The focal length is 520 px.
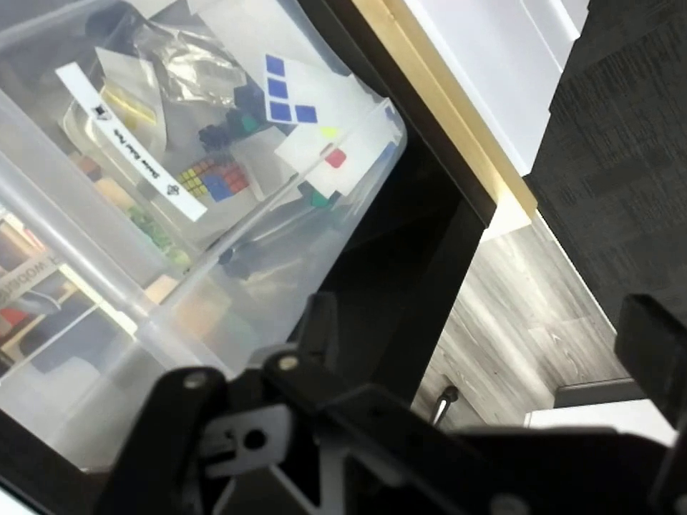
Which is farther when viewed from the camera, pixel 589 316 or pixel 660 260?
pixel 589 316

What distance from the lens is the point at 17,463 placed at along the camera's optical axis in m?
0.194

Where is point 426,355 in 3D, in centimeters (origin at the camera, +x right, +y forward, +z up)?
(5.6, 35.3, -6.6)

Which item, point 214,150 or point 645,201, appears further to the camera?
point 645,201

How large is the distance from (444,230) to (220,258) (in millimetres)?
213

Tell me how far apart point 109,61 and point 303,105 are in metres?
0.136

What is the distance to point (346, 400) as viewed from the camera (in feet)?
0.312

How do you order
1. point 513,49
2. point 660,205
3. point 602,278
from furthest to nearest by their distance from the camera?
point 602,278
point 660,205
point 513,49

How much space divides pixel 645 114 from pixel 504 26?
0.802 meters

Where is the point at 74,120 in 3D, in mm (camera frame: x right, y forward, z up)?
(-121, 248, 62)

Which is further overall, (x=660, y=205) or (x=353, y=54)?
(x=660, y=205)

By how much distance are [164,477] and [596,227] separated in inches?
60.11

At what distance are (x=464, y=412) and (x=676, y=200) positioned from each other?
1.238m

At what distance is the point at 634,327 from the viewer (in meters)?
0.147

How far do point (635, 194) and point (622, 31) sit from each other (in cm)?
41.4

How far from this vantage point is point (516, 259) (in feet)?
5.248

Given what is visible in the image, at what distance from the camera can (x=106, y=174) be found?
249 millimetres

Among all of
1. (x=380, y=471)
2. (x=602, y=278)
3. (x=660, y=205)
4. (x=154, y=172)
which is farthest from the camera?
(x=602, y=278)

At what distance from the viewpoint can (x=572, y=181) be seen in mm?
1369

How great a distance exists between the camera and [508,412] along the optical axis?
2.056m

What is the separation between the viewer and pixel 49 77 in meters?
0.240

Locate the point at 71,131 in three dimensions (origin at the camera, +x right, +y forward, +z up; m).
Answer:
(-0.120, 0.243, 0.056)

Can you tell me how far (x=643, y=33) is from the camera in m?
1.103
